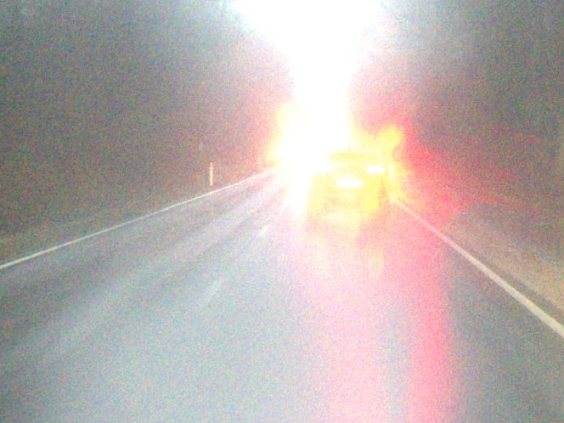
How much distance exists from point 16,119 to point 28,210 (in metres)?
4.02

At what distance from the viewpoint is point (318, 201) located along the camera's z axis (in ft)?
90.8

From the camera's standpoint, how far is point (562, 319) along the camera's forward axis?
12.7m

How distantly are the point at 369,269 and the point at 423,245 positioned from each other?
3.96 feet

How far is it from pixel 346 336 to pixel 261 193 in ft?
10.6

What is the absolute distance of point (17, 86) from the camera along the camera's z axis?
48966mm

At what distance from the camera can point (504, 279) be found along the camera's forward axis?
1702 centimetres

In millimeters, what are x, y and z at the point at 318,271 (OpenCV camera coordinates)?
(740, 1150, 27681)

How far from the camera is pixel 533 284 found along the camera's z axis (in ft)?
54.3

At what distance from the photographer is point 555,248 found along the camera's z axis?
14.4 metres

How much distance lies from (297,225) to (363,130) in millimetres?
2279

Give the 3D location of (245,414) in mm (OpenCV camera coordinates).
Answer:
(-211, 1128, 8095)

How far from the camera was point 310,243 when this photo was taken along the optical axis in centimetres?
2747

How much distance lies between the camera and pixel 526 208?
14.3 metres

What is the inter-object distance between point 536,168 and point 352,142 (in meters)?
13.2

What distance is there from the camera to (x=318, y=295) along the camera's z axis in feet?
90.7

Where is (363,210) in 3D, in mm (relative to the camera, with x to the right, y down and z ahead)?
(1669, -25, 27816)
